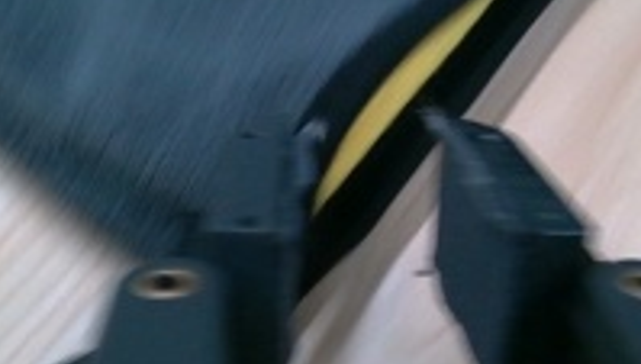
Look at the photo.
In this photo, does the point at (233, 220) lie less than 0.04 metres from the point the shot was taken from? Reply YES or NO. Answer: NO.
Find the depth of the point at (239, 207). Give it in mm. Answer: 82 millimetres.
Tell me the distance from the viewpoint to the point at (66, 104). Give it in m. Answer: 0.149 metres.
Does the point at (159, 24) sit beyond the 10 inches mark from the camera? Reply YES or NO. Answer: NO.
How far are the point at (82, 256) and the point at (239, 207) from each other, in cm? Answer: 7.3 centimetres.
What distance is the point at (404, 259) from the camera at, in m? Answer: 0.142 metres.
